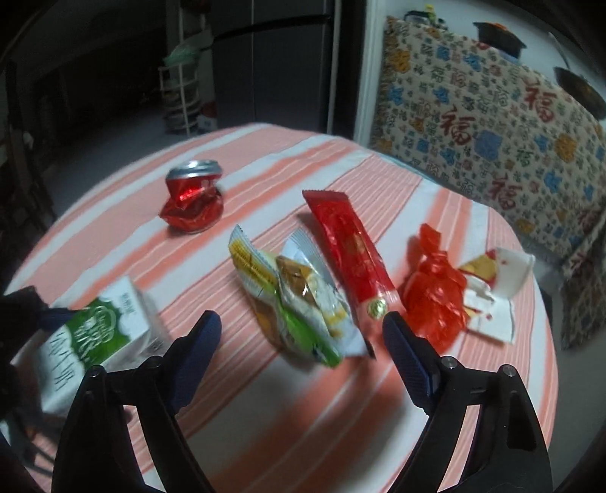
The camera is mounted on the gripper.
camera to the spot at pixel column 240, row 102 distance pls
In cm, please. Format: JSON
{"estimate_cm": 107.5}

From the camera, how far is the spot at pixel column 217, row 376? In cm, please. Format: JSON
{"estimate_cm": 11.6}

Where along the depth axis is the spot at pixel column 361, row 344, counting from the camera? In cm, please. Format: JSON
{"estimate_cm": 11.5}

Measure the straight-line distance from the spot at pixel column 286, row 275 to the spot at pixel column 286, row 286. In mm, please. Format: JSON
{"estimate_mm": 5}

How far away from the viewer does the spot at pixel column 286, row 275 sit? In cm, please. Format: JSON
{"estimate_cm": 10.8}

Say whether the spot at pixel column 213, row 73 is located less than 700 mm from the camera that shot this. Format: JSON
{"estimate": false}

